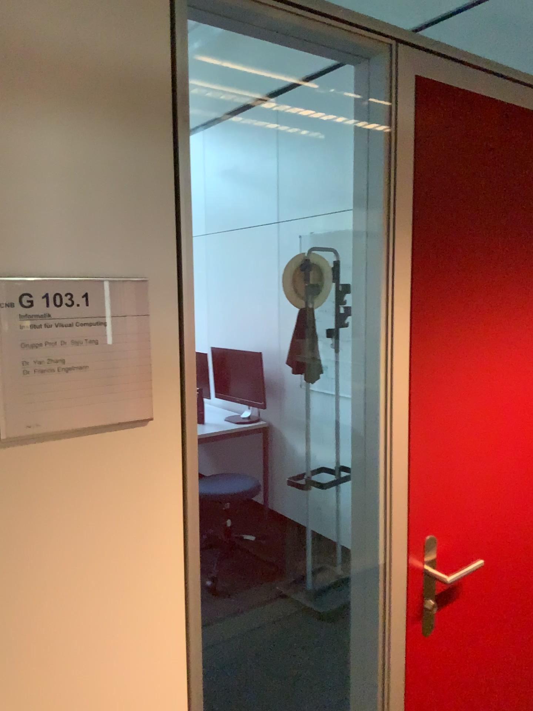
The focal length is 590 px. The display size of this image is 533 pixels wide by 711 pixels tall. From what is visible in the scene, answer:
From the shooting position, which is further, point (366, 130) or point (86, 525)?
point (366, 130)

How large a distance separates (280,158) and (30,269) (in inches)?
138

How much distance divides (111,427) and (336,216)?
294cm

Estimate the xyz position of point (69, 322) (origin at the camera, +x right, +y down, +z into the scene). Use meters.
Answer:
(-0.27, -0.04, 0.81)

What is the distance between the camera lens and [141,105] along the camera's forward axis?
85 centimetres

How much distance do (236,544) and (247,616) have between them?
0.43 m

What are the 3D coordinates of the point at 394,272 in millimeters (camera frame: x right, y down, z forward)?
(257, -151, 1177)

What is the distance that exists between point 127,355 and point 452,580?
97cm

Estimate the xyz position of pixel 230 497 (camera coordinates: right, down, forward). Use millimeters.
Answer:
(-203, 866, 3418)

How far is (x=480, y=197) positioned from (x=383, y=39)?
40 centimetres

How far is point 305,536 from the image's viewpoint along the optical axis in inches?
157

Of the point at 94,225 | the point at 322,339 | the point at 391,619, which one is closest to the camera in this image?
the point at 94,225

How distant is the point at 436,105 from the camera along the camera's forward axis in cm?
121

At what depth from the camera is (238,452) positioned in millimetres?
4379

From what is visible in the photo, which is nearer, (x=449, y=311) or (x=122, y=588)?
(x=122, y=588)

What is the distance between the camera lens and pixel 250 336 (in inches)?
177

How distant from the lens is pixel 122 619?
2.94ft

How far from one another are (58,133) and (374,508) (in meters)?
0.93

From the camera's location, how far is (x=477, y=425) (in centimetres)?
139

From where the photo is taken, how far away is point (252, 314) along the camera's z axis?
447 cm

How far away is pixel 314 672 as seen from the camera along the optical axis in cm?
259

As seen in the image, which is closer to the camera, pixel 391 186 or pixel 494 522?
pixel 391 186

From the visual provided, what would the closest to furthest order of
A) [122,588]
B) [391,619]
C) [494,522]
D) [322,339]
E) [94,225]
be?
[94,225]
[122,588]
[391,619]
[494,522]
[322,339]
